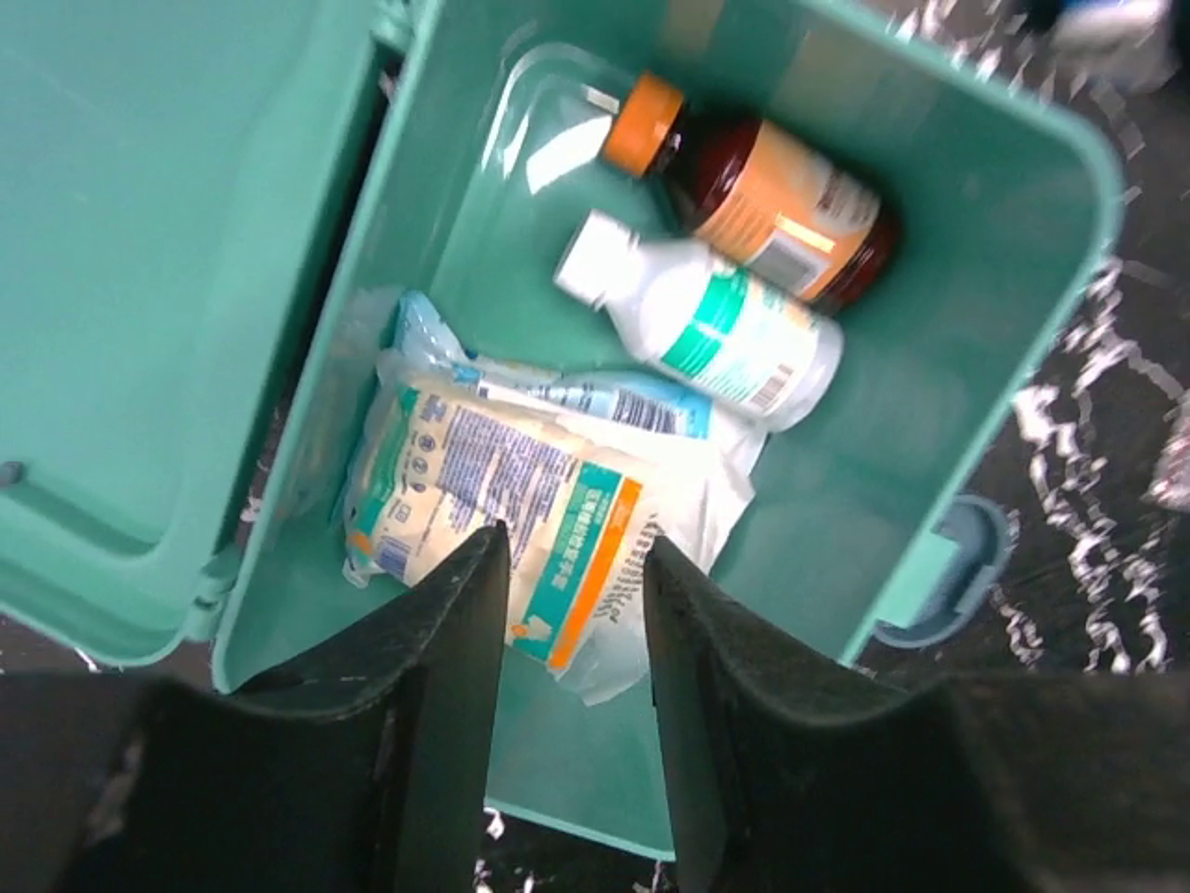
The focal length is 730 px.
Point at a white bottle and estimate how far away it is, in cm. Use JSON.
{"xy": [692, 315], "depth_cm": 23.9}
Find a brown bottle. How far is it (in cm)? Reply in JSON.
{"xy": [750, 190], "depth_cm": 22.9}
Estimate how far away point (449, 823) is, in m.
0.095
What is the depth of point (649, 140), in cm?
23.2
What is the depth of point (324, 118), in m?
0.153
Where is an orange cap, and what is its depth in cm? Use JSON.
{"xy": [651, 110], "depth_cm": 22.9}
